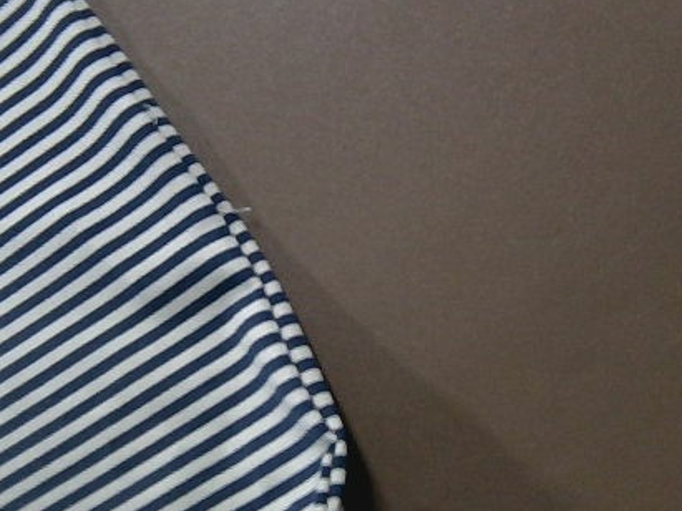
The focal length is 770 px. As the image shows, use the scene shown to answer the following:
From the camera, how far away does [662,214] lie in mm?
183

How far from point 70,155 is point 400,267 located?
0.303 ft

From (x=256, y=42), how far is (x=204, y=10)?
1.7 cm

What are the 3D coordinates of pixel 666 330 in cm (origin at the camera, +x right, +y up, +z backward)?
(7.6, -1.8, -18.0)

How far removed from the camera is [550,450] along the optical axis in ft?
0.595

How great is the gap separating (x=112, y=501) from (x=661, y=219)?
0.151 m

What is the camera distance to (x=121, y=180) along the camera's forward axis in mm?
199

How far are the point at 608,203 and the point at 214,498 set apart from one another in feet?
0.392

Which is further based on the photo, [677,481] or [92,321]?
[92,321]

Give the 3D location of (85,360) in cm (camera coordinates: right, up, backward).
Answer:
(-6.6, -2.7, -19.6)

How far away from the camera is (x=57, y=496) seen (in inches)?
7.60

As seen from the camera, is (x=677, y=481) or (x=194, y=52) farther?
(x=194, y=52)

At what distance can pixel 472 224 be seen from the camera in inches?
7.43

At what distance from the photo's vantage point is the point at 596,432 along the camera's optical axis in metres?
0.180

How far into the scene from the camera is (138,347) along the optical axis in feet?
0.639

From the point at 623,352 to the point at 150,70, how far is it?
0.139 m

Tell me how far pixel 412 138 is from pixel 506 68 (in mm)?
28

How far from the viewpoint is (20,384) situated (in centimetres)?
19.8

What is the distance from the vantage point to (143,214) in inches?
7.76

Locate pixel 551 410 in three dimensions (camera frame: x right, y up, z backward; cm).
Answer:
(5.0, -3.7, -18.2)
